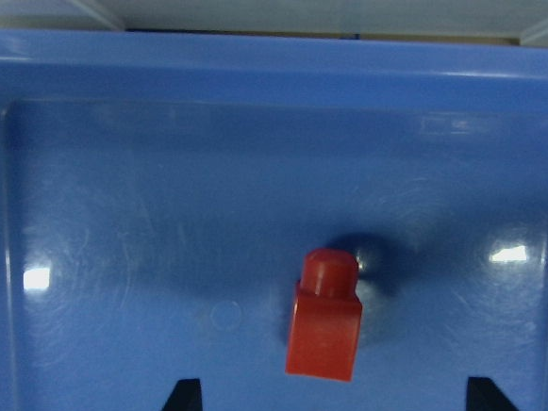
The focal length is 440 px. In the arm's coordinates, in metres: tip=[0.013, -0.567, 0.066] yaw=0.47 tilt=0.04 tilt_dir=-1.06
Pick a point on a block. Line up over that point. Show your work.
Block: pixel (323, 320)
Where the gripper would land: (330, 349)
Error right in the image ≈ -0.002 m
Error up in the image ≈ 0.013 m
Image right, in the arm's axes = (cos(yaw), sin(yaw)) = (cos(0.47), sin(0.47)) = (0.892, 0.453)
Image up, in the arm's axes = (-sin(yaw), cos(yaw)) = (-0.453, 0.892)
Move = error right × image right + error up × image up = -0.002 × (0.892, 0.453) + 0.013 × (-0.453, 0.892) = (-0.008, 0.011) m
Goal = tip + move = (0.013, -0.567) + (-0.008, 0.011) = (0.005, -0.556) m
Length of the move = √((-0.008)² + 0.011²) = 0.014 m
Lined up already (within 0.02 m)? 0.014 < 0.02, so yes
